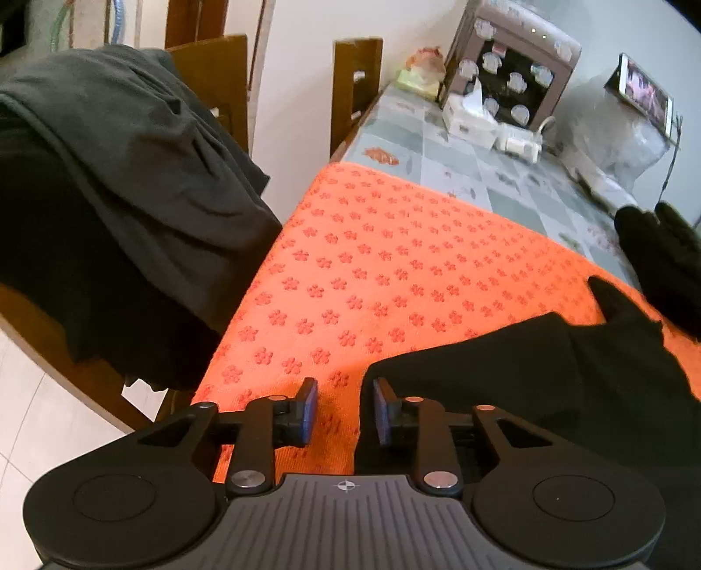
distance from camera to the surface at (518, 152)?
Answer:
Looks like 57.7 centimetres.
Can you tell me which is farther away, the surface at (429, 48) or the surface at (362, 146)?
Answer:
It's the surface at (429, 48).
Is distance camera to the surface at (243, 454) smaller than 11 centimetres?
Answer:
Yes
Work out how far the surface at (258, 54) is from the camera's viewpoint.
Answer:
Maybe 82.9 centimetres.
